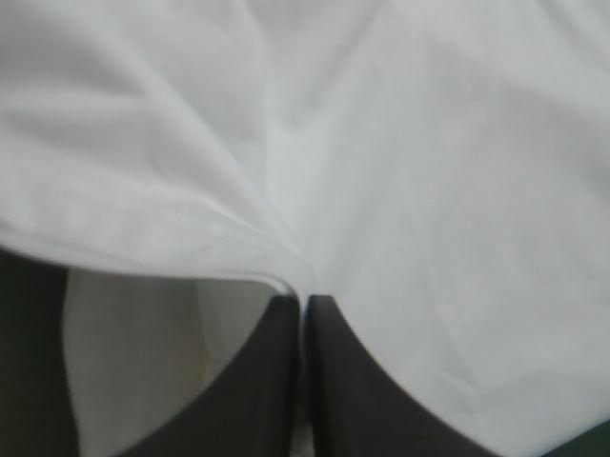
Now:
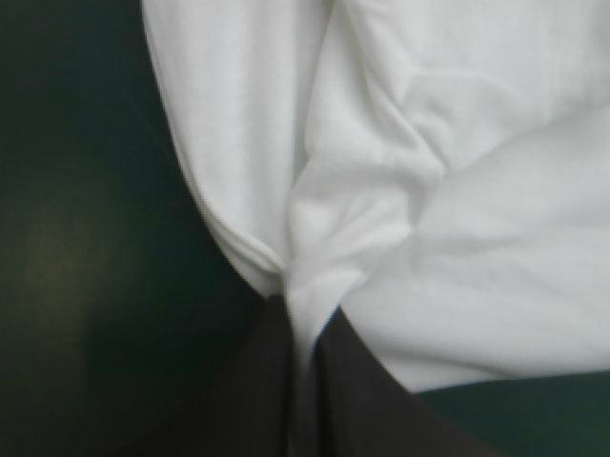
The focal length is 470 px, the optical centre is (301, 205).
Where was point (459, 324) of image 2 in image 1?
out of view
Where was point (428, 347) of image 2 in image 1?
out of view
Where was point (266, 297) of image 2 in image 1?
on the gripper
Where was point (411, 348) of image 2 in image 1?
out of view
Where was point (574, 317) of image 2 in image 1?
out of view
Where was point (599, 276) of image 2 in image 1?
out of view
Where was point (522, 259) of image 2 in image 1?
out of view
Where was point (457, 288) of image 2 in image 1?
out of view
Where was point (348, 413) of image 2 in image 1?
on the gripper
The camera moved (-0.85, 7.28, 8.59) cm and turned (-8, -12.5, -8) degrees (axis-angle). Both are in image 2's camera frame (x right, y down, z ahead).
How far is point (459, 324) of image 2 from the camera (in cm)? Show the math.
Match in image 1: out of view, so can't triangulate
Depth: about 11.3 cm
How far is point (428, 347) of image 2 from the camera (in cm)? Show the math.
Match in image 1: out of view, so can't triangulate
Depth: about 11.3 cm
